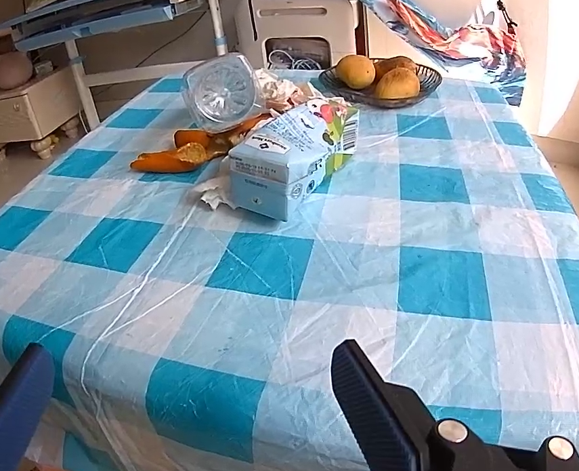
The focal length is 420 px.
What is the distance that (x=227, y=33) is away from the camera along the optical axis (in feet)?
3.975

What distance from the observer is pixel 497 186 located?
0.306 metres

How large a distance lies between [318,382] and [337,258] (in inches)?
3.55

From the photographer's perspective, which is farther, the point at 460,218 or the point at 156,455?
the point at 460,218

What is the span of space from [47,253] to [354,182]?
0.783 ft

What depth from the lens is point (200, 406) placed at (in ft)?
0.575

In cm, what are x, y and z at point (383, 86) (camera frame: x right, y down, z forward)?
(11.0, -16.1, 43.4)

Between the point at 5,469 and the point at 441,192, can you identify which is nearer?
the point at 5,469

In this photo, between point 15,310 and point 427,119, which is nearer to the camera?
point 15,310

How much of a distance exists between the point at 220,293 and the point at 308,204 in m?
0.104

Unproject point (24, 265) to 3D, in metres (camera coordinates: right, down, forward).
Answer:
(-0.187, 0.021, 0.252)

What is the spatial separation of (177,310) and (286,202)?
94mm

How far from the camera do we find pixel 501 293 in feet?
0.713

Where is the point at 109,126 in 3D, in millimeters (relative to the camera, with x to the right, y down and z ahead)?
(-209, -132, 449)

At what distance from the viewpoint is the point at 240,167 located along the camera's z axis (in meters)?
0.263

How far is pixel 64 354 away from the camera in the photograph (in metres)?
0.193

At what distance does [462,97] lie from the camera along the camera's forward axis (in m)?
0.460

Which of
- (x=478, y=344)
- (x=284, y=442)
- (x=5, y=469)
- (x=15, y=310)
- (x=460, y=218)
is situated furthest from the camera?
(x=460, y=218)

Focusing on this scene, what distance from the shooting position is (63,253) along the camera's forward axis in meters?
0.265

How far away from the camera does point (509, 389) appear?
0.547ft

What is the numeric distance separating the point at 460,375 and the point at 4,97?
165.3 cm

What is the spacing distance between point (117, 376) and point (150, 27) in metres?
1.521

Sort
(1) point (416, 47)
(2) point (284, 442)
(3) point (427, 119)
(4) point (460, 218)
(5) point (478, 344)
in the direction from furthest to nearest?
(1) point (416, 47) → (3) point (427, 119) → (4) point (460, 218) → (5) point (478, 344) → (2) point (284, 442)
